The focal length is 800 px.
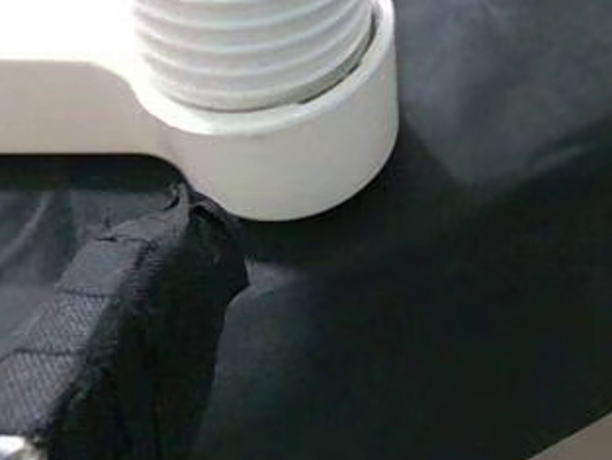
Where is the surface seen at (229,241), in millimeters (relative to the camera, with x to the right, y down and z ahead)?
(-9, 1, 105)

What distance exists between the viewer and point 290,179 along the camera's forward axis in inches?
6.09

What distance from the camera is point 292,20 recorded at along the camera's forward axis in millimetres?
123

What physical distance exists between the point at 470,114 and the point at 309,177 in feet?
0.174

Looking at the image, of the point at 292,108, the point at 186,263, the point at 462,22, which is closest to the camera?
the point at 186,263

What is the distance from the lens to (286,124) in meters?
0.139

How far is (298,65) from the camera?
0.429 ft

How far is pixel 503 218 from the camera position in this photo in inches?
6.92

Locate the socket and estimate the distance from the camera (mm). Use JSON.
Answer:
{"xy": [284, 136], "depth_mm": 141}

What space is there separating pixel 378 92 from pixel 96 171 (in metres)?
0.076

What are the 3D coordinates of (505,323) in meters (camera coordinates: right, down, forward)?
(0.049, 0.023, 0.191)

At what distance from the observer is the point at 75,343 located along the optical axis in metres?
0.073

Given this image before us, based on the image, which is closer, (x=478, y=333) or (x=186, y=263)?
(x=186, y=263)

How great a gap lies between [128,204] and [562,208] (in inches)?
3.90

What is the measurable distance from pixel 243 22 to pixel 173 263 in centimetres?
5.0

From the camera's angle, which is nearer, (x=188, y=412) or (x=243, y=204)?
(x=188, y=412)

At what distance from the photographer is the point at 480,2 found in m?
0.212

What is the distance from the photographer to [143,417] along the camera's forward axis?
0.265 feet
